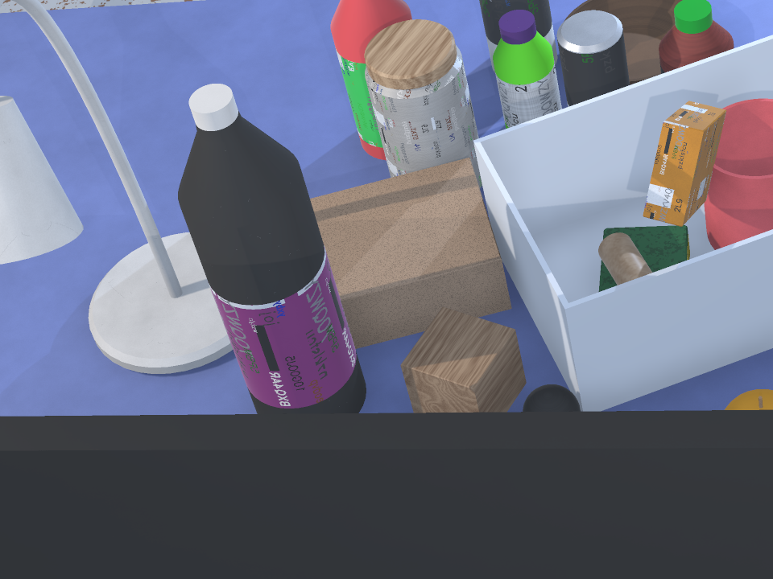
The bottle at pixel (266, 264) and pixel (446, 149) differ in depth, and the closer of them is the bottle at pixel (266, 264).
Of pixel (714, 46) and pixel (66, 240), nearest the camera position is pixel (66, 240).
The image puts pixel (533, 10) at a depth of 162 cm.
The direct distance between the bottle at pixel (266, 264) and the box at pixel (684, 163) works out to 31 cm.
